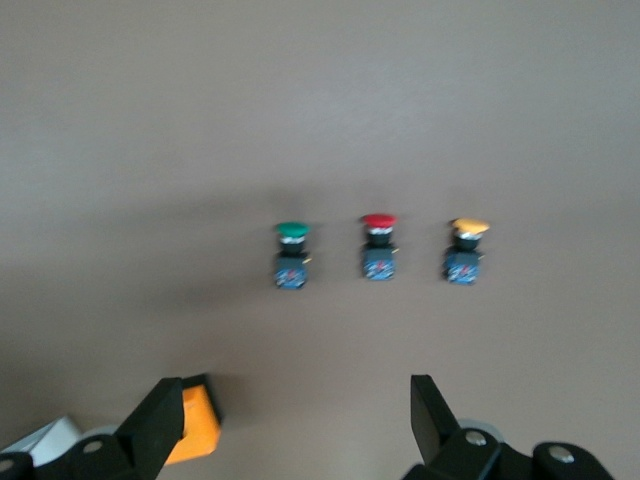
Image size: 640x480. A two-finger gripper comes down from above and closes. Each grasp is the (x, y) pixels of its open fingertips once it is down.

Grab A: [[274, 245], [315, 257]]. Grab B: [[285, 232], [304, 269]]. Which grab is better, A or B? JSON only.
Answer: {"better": "A", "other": "too_narrow"}

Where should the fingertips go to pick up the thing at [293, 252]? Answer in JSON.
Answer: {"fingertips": [[270, 252], [316, 255]]}

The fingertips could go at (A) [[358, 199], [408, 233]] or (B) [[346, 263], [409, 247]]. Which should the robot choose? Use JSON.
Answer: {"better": "B", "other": "slips"}

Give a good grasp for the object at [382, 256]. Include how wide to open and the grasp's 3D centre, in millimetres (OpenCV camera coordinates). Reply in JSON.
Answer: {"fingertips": [[355, 245], [401, 245]], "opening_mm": 59, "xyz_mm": [71, 5, 491]}

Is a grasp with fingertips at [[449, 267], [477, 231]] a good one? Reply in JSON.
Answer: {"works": false, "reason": "too_narrow"}

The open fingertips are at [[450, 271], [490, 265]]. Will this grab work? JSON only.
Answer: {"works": false, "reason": "finger_hits_object"}

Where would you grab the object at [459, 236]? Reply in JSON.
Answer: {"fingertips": [[441, 247], [485, 252]]}

